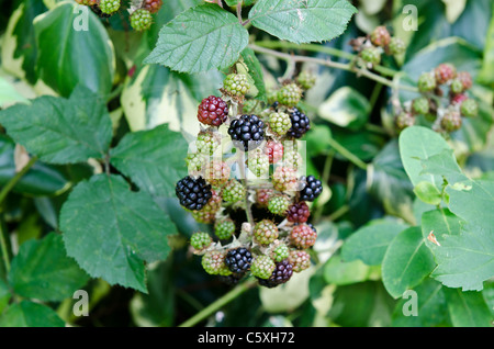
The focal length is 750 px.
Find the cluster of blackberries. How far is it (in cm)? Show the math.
Pixel: (235, 194)
Edges: (244, 76), (259, 284)
Apparent span = sqrt((259 - 244)^2 + (284 - 76)^2) = 209 px
Actual span ≈ 10.0 cm
Distance = focal length * actual span / apparent span = 750 * 10.0 / 209 = 35.9 cm
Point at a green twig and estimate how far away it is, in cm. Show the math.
Pixel: (219, 303)
Edges: (179, 326), (254, 280)
Apparent span = sqrt((254 - 179)^2 + (326 - 280)^2) = 88 px
Actual span ≈ 5.6 cm
Distance = focal length * actual span / apparent span = 750 * 5.6 / 88 = 47.7 cm
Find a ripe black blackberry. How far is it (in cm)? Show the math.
Pixel: (247, 132)
Edges: (228, 127), (264, 136)
Apparent span = sqrt((264 - 228)^2 + (136 - 127)^2) = 37 px
Actual span ≈ 1.6 cm
Distance = focal length * actual span / apparent span = 750 * 1.6 / 37 = 32.4 cm
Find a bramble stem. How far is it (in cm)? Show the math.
Pixel: (333, 66)
Edges: (249, 44), (416, 88)
Apparent span = sqrt((416 - 249)^2 + (88 - 44)^2) = 173 px
Actual span ≈ 10.1 cm
Distance = focal length * actual span / apparent span = 750 * 10.1 / 173 = 43.8 cm
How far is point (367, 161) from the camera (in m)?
0.530
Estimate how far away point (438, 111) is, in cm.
44.3
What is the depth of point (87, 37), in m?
0.443
